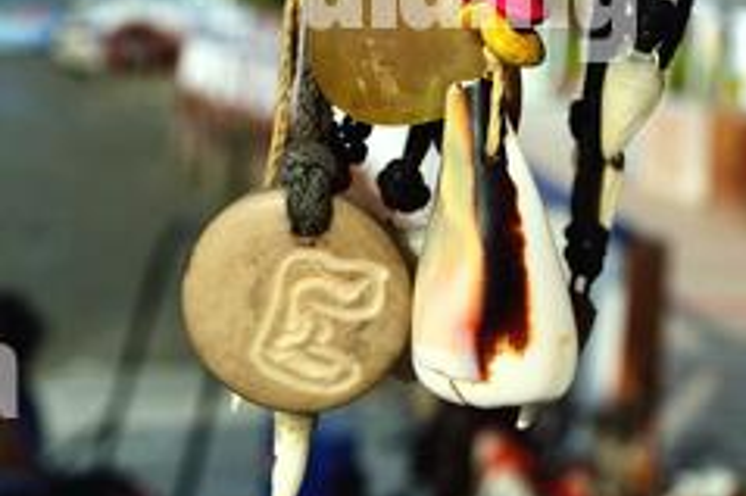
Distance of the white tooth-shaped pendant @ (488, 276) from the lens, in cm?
Looks like 24.3 centimetres.
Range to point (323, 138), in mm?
Roughly 254 millimetres.
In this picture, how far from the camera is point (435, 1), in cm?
Estimated at 24.8 centimetres.
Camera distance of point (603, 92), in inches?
I'd estimate 10.8 inches.
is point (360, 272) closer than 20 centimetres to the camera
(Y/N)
N
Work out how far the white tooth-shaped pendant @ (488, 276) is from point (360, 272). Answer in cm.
Roughly 1.8 centimetres.
